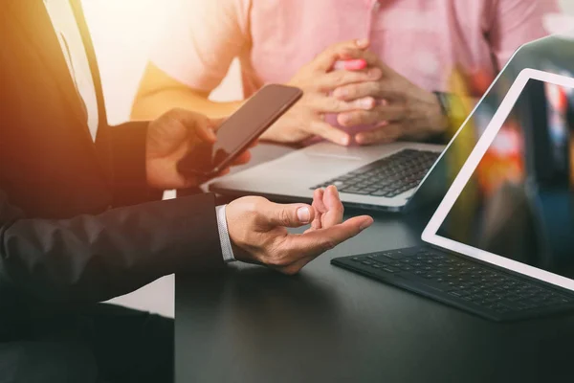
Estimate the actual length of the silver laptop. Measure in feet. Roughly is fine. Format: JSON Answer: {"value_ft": 1}
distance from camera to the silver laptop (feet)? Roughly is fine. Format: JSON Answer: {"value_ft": 5}
